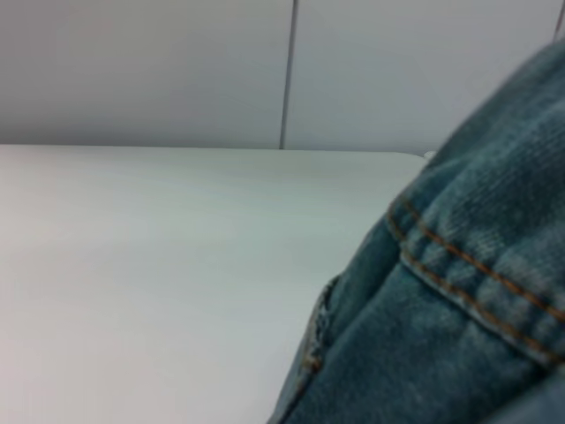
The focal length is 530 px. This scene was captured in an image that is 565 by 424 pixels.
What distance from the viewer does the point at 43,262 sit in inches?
14.84

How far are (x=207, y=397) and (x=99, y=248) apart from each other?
0.18 metres

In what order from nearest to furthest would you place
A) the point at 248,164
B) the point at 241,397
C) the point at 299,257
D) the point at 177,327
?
the point at 241,397 < the point at 177,327 < the point at 299,257 < the point at 248,164

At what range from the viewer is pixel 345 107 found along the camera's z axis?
2.367 ft

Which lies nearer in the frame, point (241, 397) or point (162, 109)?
point (241, 397)

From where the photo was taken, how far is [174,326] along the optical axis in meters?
0.33

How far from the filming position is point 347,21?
0.67m

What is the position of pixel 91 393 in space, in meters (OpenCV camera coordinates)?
(-0.098, 0.090, 0.268)

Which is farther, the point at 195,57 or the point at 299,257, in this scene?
the point at 195,57

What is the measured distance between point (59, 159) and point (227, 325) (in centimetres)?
34.3

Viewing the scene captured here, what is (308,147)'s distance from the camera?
0.73 metres

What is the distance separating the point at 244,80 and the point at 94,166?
215 millimetres

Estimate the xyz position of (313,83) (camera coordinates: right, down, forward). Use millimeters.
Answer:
(33, -168, 693)

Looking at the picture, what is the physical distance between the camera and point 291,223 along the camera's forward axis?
489 mm

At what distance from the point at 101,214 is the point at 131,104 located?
22.6 cm

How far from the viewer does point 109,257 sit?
39.4 cm

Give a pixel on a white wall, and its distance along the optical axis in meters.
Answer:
(177,71), 0.641 meters

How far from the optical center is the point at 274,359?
1.012ft
